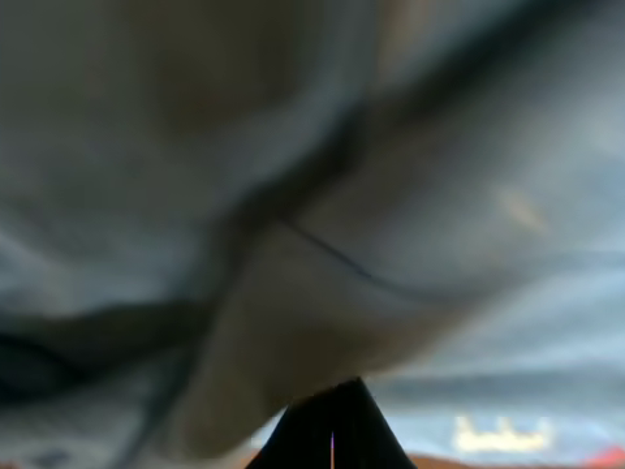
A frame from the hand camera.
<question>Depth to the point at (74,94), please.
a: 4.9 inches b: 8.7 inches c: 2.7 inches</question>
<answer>c</answer>
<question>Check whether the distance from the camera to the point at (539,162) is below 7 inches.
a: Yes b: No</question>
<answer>a</answer>
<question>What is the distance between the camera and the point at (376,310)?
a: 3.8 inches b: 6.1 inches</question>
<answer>a</answer>
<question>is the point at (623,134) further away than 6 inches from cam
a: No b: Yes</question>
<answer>a</answer>
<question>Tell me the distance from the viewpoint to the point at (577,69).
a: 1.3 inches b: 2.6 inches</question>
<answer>b</answer>
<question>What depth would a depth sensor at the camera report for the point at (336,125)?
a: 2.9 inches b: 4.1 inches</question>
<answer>a</answer>
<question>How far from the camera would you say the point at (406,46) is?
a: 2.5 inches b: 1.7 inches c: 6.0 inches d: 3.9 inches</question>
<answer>a</answer>
